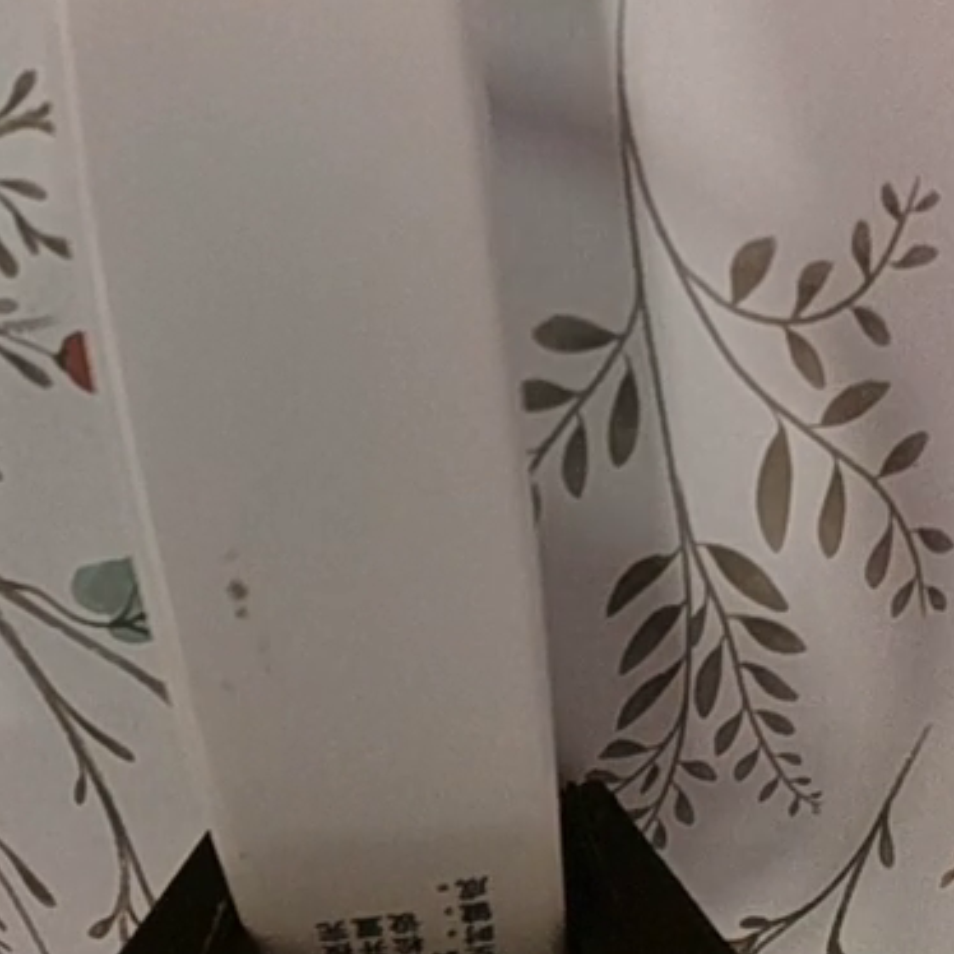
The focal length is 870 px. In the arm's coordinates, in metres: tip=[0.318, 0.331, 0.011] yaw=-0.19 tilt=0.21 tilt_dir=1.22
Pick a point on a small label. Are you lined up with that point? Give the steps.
Small label: pixel (399, 952)
Going straight down, the gripper lands at: (417, 814)
Gap right in the image ~ -0.003 m
Gap up in the image ~ 0.007 m (as if seen from straight overhead; perspective puts the point's pixel below the landing spot)
Image right, in the arm's axes = (cos(yaw), sin(yaw)) = (cos(-0.19), sin(-0.19)) = (0.982, -0.189)
Image up, in the arm's axes = (-sin(yaw), cos(yaw)) = (0.189, 0.982)
Move = gap right * image right + gap up * image up = -0.003 * (0.982, -0.189) + 0.007 * (0.189, 0.982) = (-0.002, 0.007) m
New position = tip + move = (0.318, 0.331) + (-0.002, 0.007) = (0.316, 0.338) m
Distance to move = sqrt((-0.002)**2 + 0.007**2) = 0.007 m
Lined up (within 0.02 m)? 0.007 < 0.02, so yes
